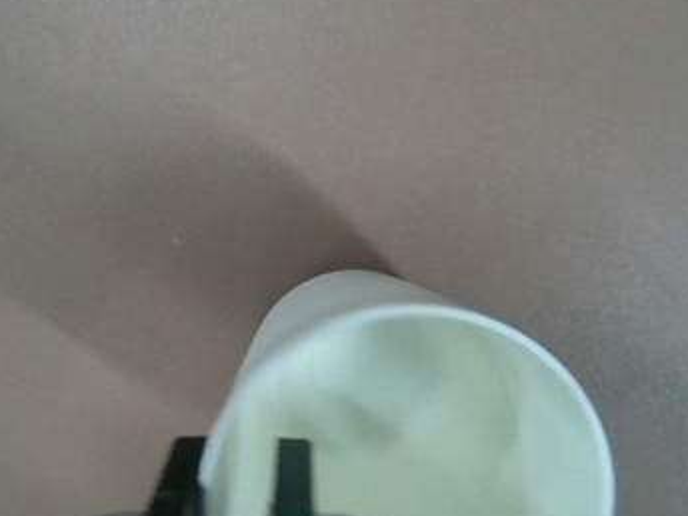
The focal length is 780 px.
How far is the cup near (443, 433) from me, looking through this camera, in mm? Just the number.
204

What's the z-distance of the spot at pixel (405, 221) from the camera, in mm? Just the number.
220

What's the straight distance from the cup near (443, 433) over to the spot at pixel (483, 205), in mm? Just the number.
63

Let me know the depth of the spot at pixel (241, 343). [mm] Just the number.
224

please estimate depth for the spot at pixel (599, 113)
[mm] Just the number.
217

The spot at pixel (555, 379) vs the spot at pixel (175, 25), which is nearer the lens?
spot at pixel (555, 379)

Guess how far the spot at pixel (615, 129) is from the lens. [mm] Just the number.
218

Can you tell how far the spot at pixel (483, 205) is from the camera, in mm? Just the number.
220

